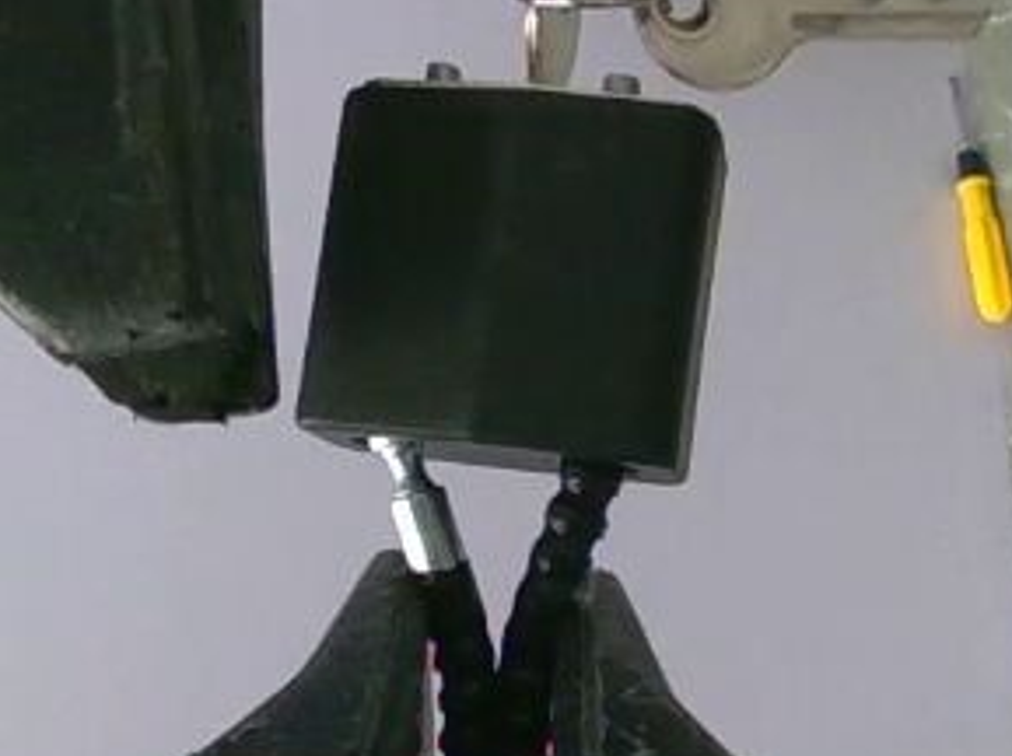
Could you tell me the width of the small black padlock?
Approx. 3.3 cm
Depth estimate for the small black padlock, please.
Approx. 12.6 cm
